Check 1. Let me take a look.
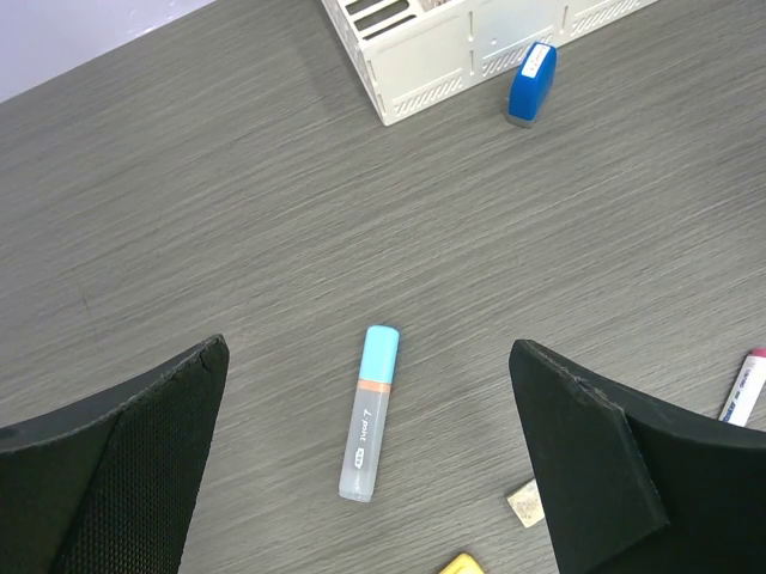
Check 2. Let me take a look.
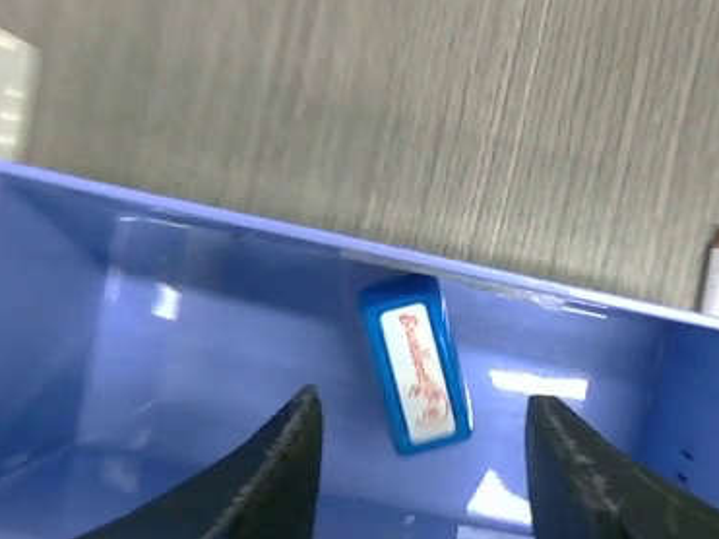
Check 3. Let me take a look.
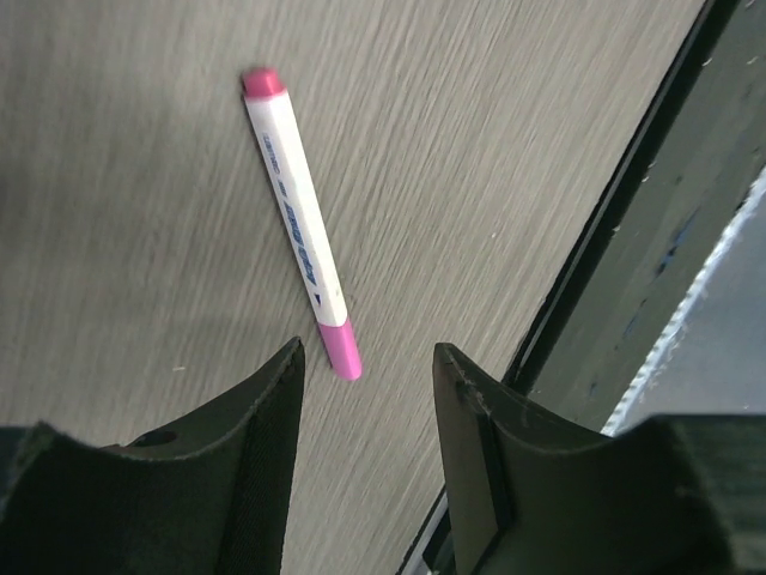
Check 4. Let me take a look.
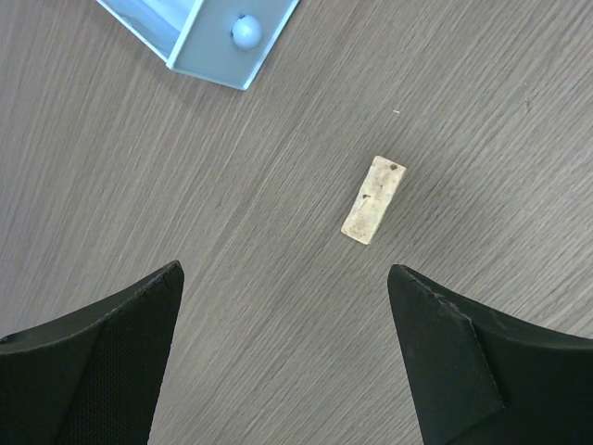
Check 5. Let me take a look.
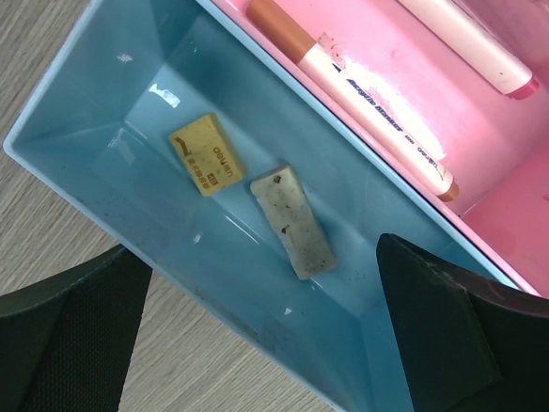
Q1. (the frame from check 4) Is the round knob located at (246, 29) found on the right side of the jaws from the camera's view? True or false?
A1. False

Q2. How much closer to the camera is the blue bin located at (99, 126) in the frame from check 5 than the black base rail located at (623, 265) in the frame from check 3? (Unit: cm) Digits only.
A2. 12.5

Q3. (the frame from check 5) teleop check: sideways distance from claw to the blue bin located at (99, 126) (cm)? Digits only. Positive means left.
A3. +7.1

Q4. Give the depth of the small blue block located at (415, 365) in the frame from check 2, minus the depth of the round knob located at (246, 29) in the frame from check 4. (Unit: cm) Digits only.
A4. -4.8

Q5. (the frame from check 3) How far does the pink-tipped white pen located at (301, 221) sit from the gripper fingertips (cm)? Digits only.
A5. 5.0

